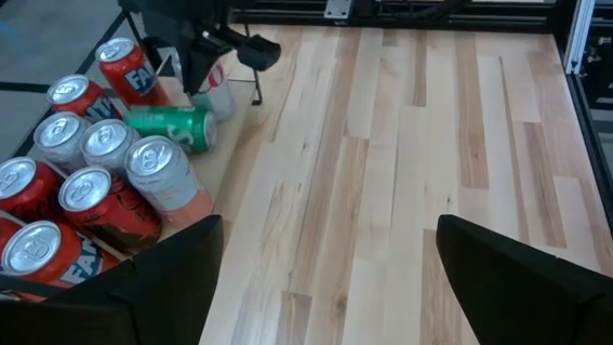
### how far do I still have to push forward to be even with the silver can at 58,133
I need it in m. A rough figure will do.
0.30

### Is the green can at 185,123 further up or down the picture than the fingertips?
Up.

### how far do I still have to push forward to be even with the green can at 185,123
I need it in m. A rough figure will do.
0.37

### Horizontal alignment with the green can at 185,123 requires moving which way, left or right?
left

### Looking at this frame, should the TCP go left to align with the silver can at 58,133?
Yes.

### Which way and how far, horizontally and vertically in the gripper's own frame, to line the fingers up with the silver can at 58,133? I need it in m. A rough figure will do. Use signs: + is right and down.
[-0.29, 0.04]

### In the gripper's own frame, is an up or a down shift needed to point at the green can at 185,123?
down

